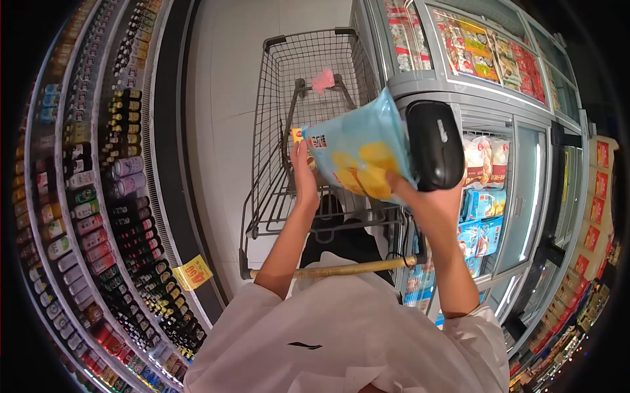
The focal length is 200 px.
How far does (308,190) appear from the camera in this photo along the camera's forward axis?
0.381m

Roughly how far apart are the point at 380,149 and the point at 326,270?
0.368 metres

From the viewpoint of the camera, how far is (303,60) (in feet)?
2.628

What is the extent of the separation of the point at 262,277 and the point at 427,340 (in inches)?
12.63

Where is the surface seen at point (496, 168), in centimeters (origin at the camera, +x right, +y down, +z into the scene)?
(89.7, -13.3, 73.1)

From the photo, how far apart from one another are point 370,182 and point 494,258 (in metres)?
1.243

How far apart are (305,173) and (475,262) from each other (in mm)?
1286

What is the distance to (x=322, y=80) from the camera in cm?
83.4

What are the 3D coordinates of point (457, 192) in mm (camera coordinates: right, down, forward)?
(161, -2, 198)

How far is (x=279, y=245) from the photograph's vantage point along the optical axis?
37.6 centimetres

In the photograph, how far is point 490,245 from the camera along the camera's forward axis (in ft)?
2.759

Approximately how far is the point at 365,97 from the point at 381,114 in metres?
0.710

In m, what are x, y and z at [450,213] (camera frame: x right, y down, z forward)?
(0.150, 0.022, 0.198)

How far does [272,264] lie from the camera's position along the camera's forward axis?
0.370m

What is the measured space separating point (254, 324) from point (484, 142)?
1097mm

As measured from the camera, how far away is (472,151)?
72.5cm

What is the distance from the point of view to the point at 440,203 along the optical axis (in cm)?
19.8

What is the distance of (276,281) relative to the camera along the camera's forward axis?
35.1cm
